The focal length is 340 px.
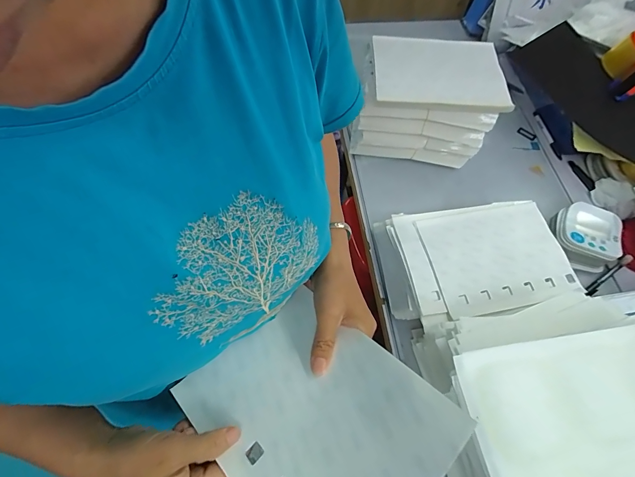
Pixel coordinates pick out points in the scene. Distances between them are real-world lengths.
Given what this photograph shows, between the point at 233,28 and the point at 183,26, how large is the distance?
3.1cm

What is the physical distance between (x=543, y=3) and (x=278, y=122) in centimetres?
85.0

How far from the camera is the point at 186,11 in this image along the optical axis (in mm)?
181

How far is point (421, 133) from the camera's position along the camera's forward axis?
2.005 feet

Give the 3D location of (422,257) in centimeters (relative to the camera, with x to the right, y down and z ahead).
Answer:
(16.7, 3.0, 53.9)

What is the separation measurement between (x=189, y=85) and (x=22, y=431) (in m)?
0.298

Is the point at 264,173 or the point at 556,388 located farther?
the point at 556,388

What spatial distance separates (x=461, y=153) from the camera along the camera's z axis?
0.624m

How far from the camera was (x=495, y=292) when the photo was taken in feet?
1.696

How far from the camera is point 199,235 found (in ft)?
0.781

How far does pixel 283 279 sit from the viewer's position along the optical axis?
28.7cm

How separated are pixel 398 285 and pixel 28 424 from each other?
460 mm

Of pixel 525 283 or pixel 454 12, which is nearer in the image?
pixel 525 283

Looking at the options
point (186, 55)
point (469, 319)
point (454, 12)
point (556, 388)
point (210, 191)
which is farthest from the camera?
point (454, 12)

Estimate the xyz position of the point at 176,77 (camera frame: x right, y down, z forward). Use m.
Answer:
(-0.080, -0.090, 0.191)

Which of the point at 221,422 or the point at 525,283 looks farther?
the point at 525,283

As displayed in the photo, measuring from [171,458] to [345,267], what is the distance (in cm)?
22.3

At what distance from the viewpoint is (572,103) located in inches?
27.34

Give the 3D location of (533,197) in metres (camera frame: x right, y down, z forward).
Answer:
(0.413, -0.078, 0.650)

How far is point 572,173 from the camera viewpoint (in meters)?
0.669

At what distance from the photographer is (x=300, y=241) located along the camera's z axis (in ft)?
0.915

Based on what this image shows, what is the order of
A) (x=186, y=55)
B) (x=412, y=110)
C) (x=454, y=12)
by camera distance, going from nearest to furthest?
(x=186, y=55) → (x=412, y=110) → (x=454, y=12)

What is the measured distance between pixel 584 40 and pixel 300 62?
75.3 centimetres
